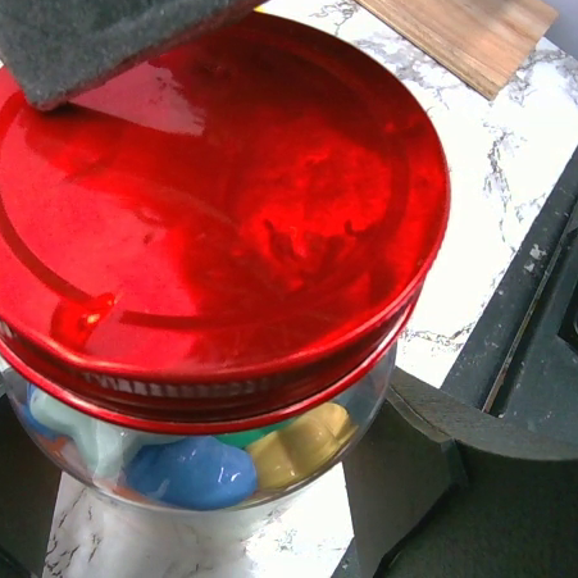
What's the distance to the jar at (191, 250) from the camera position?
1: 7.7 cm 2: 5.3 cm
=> 2
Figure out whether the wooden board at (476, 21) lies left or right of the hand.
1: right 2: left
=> 1
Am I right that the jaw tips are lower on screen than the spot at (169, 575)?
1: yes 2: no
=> 2
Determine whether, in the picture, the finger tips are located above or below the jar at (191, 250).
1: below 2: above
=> 1
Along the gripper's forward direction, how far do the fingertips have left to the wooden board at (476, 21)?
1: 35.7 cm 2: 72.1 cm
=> 1
